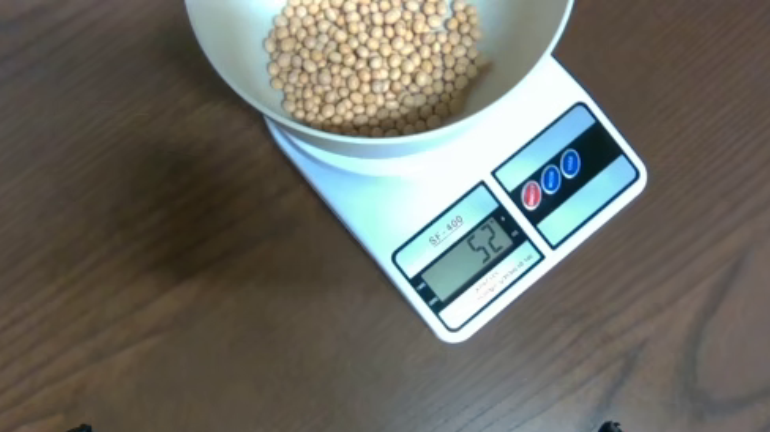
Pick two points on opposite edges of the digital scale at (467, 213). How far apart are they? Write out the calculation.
Physical size ≈ 15.4 cm
Opposite edges: (357, 238), (562, 67)
Size in the image = √((562 − 357)² + (238 − 67)²) = 267 px
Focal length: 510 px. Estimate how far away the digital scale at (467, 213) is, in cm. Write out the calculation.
Depth = focal length × physical size / size in the image = 510 × 15.4 / 267 = 29.4 cm
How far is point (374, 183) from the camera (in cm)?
28.5
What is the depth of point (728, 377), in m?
0.292
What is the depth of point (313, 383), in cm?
29.7
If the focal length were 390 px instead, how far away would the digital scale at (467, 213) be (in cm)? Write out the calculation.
Depth = focal length × physical size / size in the image = 390 × 15.4 / 267 = 22.5 cm
